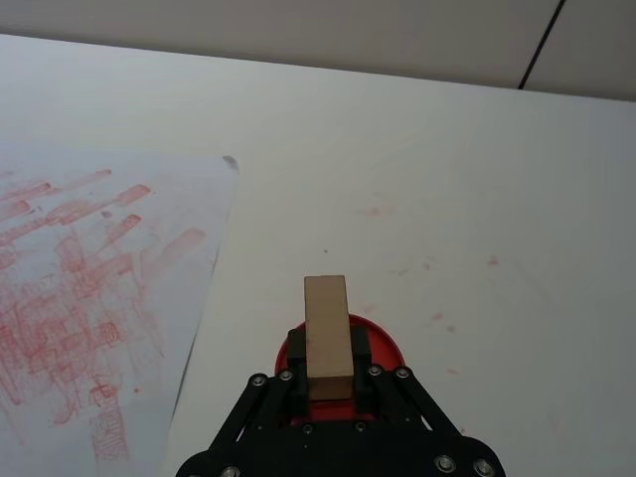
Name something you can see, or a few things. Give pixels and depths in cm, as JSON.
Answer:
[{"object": "wooden stamp", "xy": [328, 303], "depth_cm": 16.4}]

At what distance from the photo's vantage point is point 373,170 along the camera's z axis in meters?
0.29

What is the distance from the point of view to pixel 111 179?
0.28 metres

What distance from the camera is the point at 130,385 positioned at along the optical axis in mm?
194

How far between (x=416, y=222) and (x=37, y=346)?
0.765 ft

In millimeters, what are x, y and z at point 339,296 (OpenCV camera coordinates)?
(9, 24, 165)

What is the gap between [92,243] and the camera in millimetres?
243

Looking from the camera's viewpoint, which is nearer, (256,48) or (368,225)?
(368,225)

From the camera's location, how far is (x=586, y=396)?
197mm

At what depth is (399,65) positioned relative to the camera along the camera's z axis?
1.217 feet

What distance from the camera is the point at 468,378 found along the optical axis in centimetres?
20.2

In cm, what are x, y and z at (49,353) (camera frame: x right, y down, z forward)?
(-14.0, 6.0, 20.2)

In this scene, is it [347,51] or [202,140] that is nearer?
[202,140]

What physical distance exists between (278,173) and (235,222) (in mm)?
53

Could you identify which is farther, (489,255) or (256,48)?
(256,48)

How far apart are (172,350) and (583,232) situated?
0.27 m

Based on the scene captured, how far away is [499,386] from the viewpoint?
20.0cm

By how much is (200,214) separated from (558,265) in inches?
9.23
